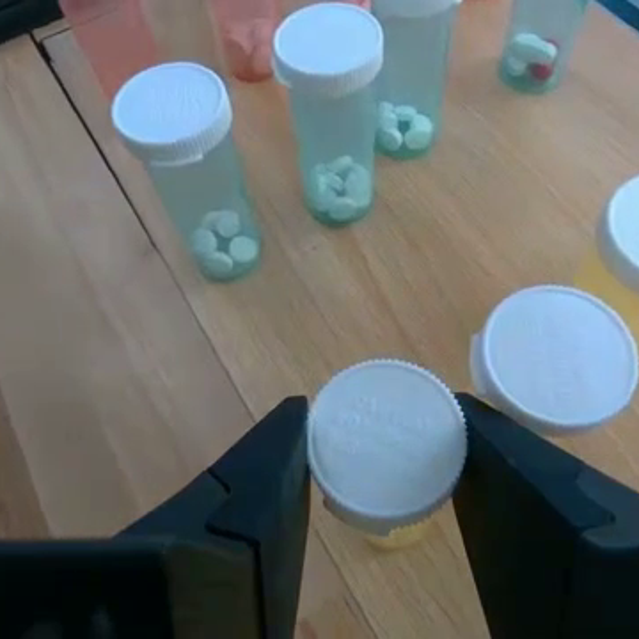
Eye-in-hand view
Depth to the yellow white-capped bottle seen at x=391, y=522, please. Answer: 8.3 centimeters.
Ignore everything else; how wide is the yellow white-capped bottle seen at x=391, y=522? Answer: 2.6 centimeters.
